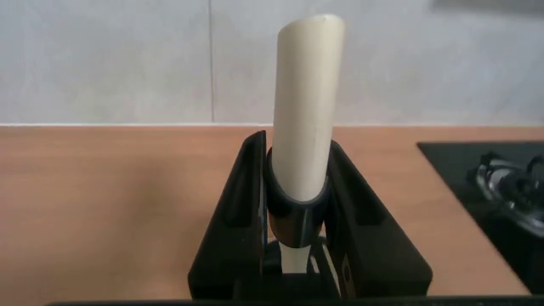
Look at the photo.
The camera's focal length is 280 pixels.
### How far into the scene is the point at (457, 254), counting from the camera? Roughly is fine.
43cm.

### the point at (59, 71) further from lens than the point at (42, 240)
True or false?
True.

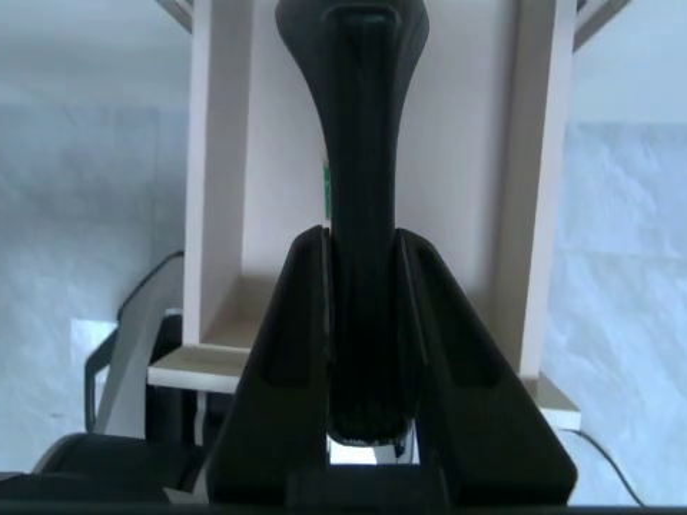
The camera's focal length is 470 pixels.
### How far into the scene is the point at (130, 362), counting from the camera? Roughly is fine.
74cm.

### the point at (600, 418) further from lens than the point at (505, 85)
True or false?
True.

